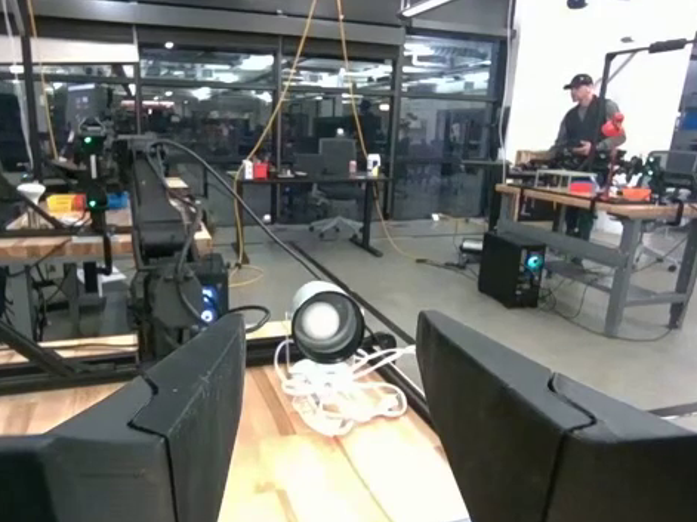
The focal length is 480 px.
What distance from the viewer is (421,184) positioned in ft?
17.86

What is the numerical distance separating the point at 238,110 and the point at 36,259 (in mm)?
3324

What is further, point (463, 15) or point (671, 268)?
point (463, 15)

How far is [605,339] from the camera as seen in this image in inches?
129.63

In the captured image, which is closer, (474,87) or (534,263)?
(534,263)

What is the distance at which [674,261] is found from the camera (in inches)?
141.49

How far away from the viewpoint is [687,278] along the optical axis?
11.222 feet

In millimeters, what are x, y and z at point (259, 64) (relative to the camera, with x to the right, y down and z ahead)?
(-865, -1903, 4600)

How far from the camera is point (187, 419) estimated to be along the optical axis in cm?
6.2

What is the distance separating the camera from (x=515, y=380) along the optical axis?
7.7 cm

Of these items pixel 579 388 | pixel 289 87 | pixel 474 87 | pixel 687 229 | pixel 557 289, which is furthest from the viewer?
pixel 474 87

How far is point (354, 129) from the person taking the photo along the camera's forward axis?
508.7 cm

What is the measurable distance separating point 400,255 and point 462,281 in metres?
0.95

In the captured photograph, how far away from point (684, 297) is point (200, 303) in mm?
3749

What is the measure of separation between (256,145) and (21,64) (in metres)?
2.07

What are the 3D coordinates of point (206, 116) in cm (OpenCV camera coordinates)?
(-137.6, -140.1, 454.6)

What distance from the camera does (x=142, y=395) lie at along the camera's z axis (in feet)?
0.21

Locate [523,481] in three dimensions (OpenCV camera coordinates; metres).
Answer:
(0.025, 0.032, 0.072)

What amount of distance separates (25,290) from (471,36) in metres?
4.93

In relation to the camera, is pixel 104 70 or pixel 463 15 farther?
pixel 463 15

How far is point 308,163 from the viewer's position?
16.379 feet

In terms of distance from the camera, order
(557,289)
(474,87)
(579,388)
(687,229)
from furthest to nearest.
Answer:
(474,87), (557,289), (687,229), (579,388)

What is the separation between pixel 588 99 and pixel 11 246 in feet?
12.68
